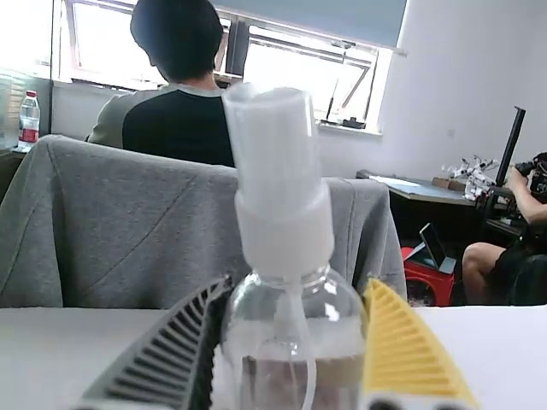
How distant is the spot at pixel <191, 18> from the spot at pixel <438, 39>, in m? 1.872 m
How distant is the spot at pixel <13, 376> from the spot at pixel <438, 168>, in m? 2.421 m
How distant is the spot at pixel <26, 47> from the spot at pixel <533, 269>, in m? 2.045 m
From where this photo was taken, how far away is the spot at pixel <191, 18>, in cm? 78.0 cm
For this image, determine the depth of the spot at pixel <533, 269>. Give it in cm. 137.6 cm
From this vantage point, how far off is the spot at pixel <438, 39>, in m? 2.192 m
